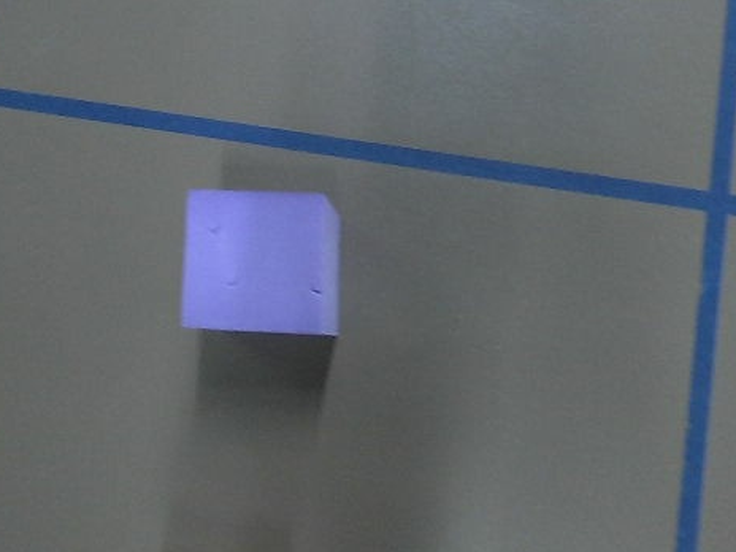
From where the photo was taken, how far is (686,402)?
0.36m

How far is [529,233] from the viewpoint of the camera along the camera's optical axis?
37.1 cm

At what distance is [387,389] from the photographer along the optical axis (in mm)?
369

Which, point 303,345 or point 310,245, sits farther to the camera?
point 303,345

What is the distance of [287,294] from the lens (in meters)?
0.31

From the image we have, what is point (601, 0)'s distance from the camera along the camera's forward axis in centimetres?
37.8

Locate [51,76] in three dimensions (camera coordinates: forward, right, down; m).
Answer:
(0.394, -0.173, -0.109)

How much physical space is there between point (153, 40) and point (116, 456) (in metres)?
0.22

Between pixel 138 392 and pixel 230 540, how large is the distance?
87 mm

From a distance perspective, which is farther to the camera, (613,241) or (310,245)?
(613,241)

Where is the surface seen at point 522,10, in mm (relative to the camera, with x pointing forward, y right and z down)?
(380, 81, -140)

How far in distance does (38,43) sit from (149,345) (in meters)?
0.18

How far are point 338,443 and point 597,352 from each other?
136mm

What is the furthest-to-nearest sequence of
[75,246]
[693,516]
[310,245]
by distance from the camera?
[75,246] → [693,516] → [310,245]

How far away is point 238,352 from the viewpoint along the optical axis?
37.5 cm

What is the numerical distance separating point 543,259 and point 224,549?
8.47 inches

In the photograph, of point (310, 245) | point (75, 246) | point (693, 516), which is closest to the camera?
point (310, 245)

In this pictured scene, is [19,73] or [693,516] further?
[19,73]

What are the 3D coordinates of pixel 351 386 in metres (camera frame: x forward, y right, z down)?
(0.370, -0.008, 0.055)

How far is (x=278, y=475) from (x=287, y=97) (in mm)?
195

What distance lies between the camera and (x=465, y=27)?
0.38 m

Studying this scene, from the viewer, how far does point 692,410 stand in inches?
14.15

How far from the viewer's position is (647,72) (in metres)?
0.37
